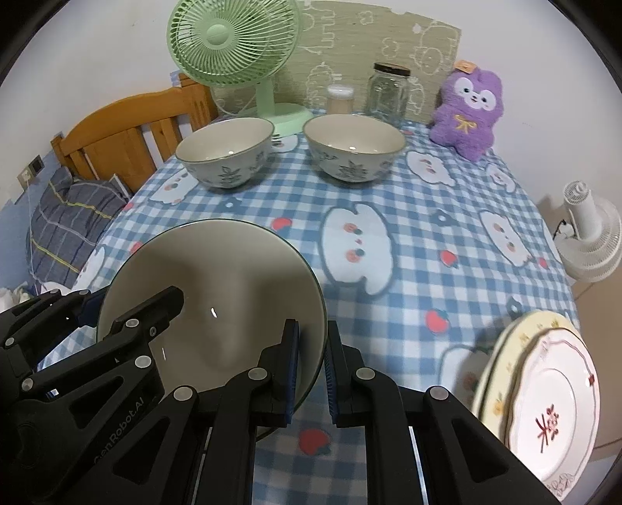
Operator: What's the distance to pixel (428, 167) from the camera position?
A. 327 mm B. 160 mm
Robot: A.
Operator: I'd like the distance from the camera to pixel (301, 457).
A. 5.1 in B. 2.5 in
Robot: A.
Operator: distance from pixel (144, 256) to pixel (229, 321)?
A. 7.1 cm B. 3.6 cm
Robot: A.
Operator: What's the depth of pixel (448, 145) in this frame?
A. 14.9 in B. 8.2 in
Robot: A.
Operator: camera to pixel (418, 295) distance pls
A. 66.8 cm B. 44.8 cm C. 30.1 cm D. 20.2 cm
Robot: D.
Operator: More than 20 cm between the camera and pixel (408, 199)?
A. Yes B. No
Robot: A.
